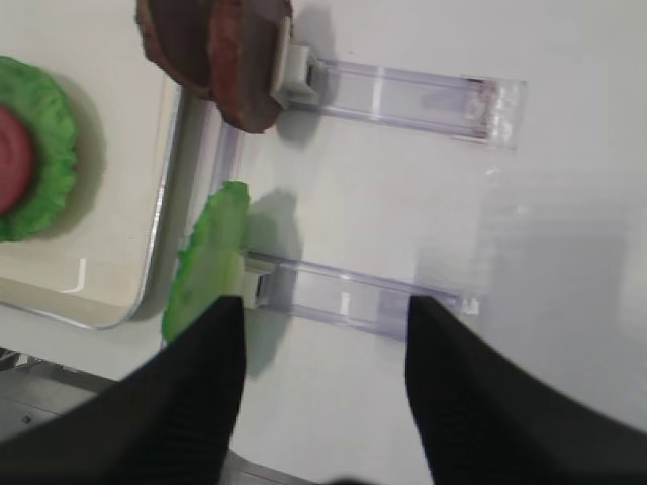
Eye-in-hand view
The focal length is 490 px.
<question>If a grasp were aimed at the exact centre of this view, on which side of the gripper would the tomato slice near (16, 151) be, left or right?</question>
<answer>left</answer>
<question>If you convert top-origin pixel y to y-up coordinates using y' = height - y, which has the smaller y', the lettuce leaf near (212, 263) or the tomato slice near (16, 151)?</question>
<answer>the lettuce leaf</answer>
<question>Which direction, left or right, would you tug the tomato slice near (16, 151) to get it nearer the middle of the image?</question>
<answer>right</answer>
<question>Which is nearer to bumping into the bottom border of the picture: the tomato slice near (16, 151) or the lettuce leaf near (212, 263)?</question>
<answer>the lettuce leaf</answer>
